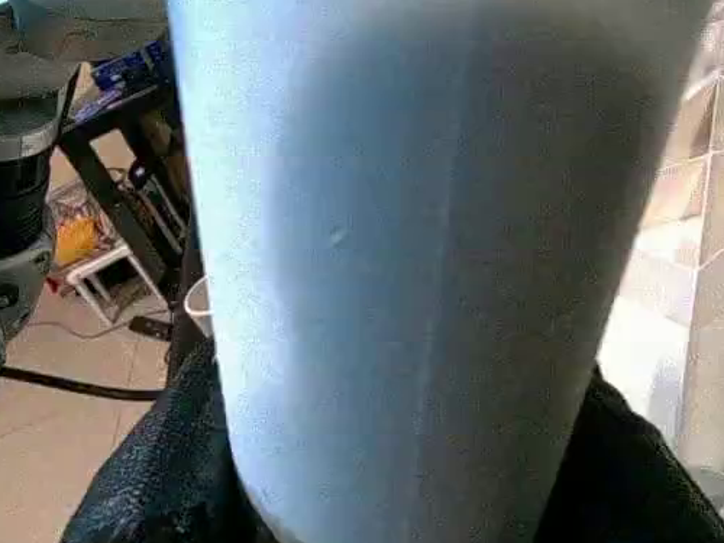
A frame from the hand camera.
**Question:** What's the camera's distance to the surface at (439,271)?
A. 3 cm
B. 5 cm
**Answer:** B

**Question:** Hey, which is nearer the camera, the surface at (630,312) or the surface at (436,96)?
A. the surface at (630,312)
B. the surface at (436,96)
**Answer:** B

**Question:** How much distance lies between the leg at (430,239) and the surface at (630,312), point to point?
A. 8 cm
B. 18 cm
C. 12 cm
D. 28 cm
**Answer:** D

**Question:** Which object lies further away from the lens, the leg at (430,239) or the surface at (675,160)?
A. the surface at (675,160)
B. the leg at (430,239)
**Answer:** A

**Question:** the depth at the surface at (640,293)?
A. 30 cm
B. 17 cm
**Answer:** A

